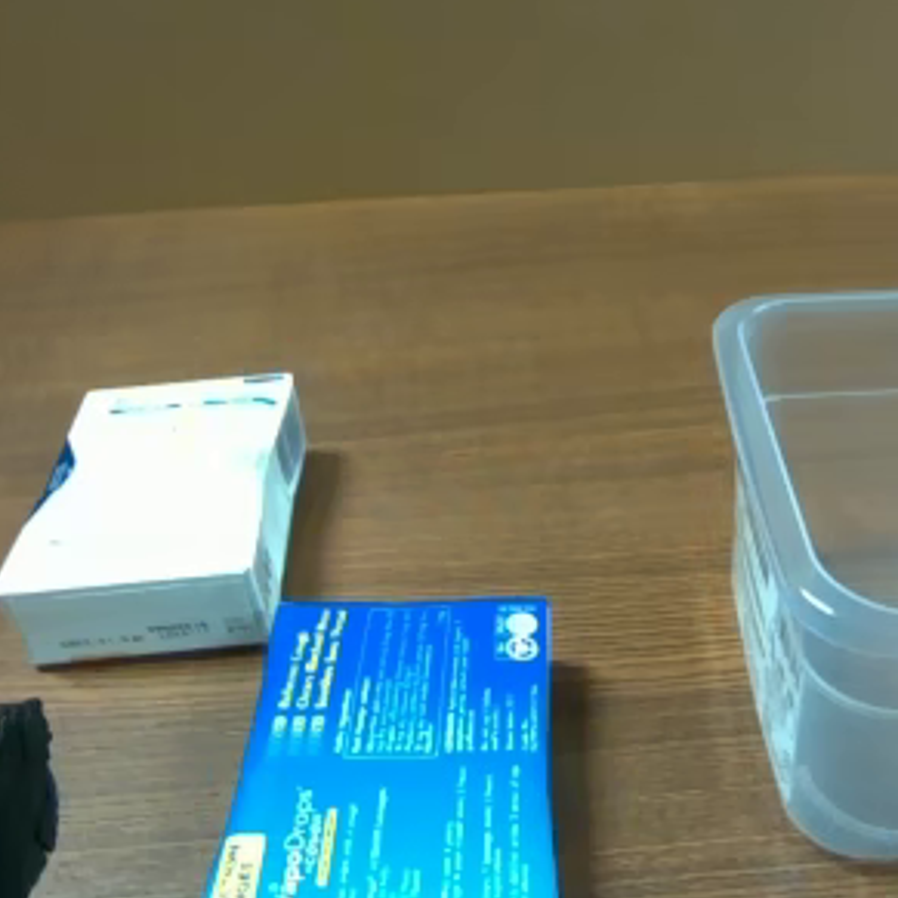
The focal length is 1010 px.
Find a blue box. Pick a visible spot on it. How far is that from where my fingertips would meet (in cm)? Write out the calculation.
Where the fingertips would meet: at (535, 756), depth ≈ 9.5 cm
Blue box: at (387, 856), depth ≈ 22.9 cm
Forward = object depth - fingertip depth = 22.9 - 9.5 = 13.4 cm
Right of the fingertips ≈ -3.5 cm
Down from the fingertips ≈ 7.1 cm
Straight-line distance = sqrt(forward^2 + right^2 + down^2) = sqrt(13.4^2 + (-3.5)^2 + 7.1^2) = 15.6 cm
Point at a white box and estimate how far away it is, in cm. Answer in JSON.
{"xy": [146, 563], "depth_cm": 30.2}
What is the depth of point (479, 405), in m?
0.43
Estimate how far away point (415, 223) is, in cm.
59.1
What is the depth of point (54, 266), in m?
0.57
